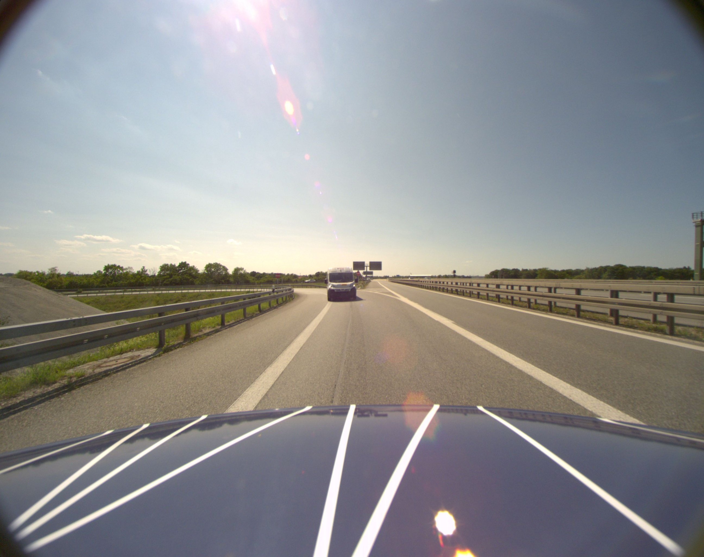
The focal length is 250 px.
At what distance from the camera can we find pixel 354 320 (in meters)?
9.57

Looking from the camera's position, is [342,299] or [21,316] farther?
[21,316]

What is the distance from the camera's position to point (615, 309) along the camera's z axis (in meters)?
7.12

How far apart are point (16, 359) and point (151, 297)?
76.8 meters

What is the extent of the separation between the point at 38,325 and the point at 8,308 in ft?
11.6

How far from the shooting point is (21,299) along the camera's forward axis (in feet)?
94.7

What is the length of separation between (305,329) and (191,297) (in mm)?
65283

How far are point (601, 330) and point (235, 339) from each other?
10459mm

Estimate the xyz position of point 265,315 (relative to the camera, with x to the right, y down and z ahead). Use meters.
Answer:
(-4.35, 1.69, 12.26)

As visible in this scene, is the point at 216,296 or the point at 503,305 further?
the point at 216,296

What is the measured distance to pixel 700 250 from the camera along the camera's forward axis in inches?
1289

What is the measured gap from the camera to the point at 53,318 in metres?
29.3

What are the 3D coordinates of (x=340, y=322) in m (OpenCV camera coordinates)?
(-0.48, 1.55, 9.41)

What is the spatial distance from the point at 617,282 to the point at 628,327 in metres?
24.7

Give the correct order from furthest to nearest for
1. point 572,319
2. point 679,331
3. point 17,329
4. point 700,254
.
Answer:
1. point 700,254
2. point 17,329
3. point 572,319
4. point 679,331

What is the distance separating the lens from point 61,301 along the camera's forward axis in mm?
33649

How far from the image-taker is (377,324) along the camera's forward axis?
872 cm

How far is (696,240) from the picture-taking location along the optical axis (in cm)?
3309

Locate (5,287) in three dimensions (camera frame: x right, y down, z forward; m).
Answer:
(-46.67, 0.78, 33.16)

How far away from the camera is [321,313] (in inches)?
465

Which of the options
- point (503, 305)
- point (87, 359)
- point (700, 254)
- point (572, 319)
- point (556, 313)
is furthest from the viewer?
point (700, 254)

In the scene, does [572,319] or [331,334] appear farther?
[572,319]

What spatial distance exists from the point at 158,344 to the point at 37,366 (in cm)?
352
